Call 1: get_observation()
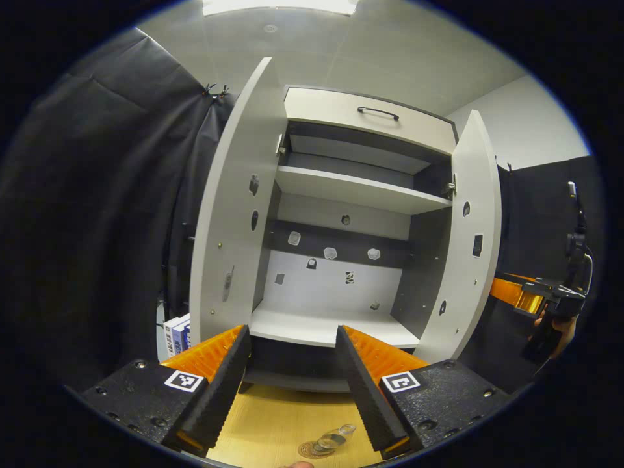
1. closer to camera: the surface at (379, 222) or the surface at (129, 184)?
The surface at (129, 184).
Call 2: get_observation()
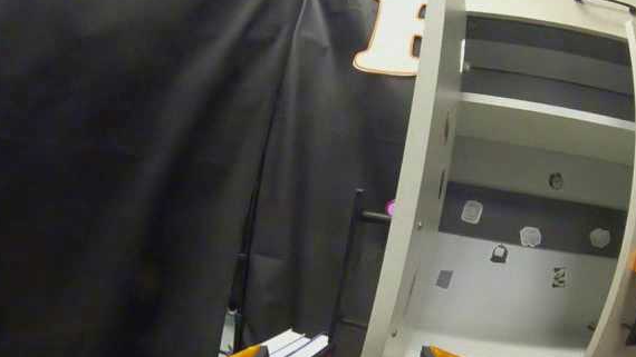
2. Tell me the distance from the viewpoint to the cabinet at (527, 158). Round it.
25 inches.
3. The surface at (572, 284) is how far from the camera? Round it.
22 inches.
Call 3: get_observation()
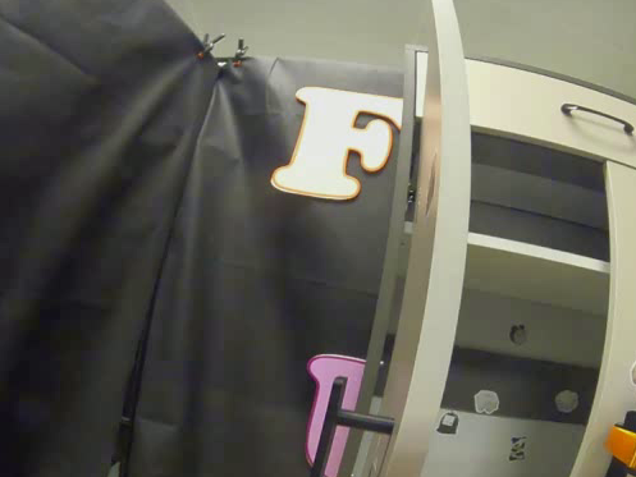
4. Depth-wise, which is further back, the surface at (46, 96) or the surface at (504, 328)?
The surface at (504, 328).
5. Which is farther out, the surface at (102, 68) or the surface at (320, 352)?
The surface at (320, 352).
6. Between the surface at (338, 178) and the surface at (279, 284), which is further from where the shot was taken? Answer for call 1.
The surface at (279, 284).
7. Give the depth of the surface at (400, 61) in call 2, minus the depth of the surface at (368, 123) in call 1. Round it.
13 inches.
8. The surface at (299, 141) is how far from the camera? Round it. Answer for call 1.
25 inches.
